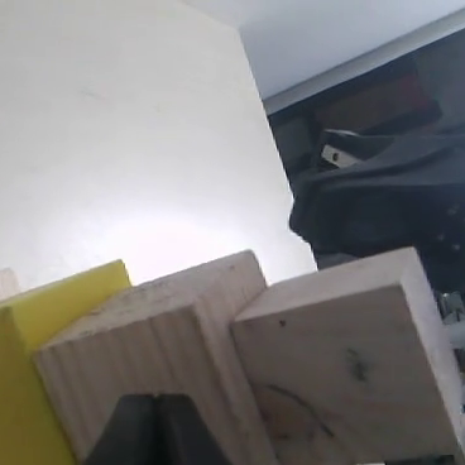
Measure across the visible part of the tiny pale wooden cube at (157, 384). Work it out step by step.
Physical size ≈ 5.1 cm
Edges: (50, 394), (244, 377)
Size in pixels = √((244 - 50)² + (394 - 377)²) = 195 px
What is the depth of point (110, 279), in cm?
20.6
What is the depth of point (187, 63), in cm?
71.2
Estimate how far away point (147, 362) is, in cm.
14.7
